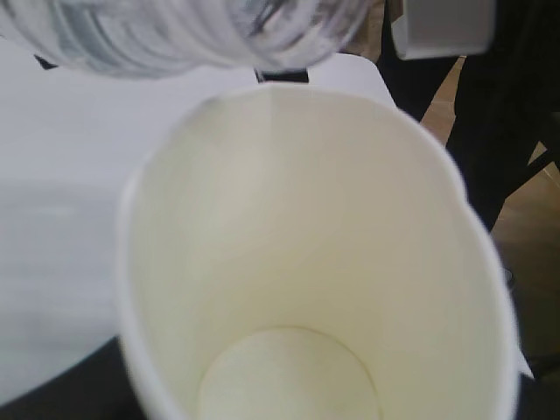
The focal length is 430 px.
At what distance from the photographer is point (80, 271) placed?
0.209m

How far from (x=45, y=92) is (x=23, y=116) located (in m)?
0.037

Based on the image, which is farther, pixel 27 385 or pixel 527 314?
pixel 527 314

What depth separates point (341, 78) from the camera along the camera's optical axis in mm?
407

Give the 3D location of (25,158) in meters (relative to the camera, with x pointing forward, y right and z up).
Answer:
(0.271, -0.158, 0.023)

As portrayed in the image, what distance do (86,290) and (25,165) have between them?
0.111 meters

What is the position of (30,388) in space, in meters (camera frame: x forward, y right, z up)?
(0.165, -0.095, -0.073)

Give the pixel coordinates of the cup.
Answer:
[297, 262]

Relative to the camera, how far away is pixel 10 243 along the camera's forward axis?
218 mm

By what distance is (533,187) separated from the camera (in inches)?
57.49

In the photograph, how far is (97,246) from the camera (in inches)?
8.76

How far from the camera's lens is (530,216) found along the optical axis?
134.3 cm

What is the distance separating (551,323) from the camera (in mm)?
1041

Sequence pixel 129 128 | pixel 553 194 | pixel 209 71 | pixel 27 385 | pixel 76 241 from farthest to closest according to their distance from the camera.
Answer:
pixel 553 194 > pixel 209 71 > pixel 129 128 > pixel 76 241 > pixel 27 385

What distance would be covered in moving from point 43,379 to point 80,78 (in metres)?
0.265

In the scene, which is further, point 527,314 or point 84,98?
point 527,314

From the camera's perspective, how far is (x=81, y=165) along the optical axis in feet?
0.891

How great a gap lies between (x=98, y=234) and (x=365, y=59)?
330mm
